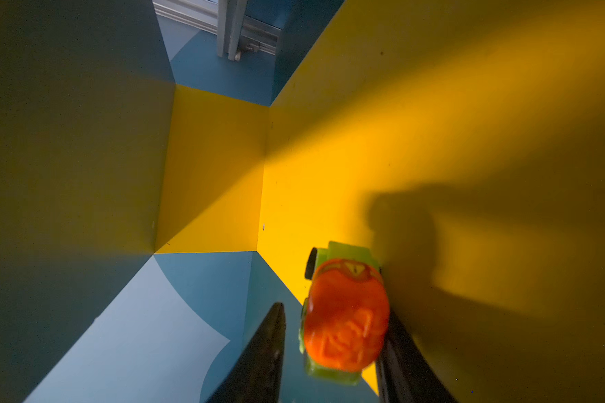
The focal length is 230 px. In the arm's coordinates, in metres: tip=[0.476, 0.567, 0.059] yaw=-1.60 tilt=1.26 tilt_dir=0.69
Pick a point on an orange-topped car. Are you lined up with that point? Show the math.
Orange-topped car: pixel (345, 323)
Where the gripper would land, going straight down: (370, 308)
Error right in the image ≈ 0.029 m, after correcting for the viewing angle (in raw pixels, the point is left of the landing spot)
Error up in the image ≈ 0.002 m
Image right, in the arm's axes = (cos(yaw), sin(yaw)) = (cos(-1.60), sin(-1.60)) = (-0.029, -1.000)
Image up, in the arm's axes = (-sin(yaw), cos(yaw)) = (1.000, -0.029)
Move = error right × image right + error up × image up = 0.029 × (-0.029, -1.000) + 0.002 × (1.000, -0.029) = (0.001, -0.029) m
New position = tip + move = (0.476, 0.567) + (0.001, -0.029) = (0.477, 0.538) m
Length of the move = √(0.001² + (-0.029)²) = 0.029 m
Lined up (within 0.02 m)? 0.029 ≥ 0.02, so no
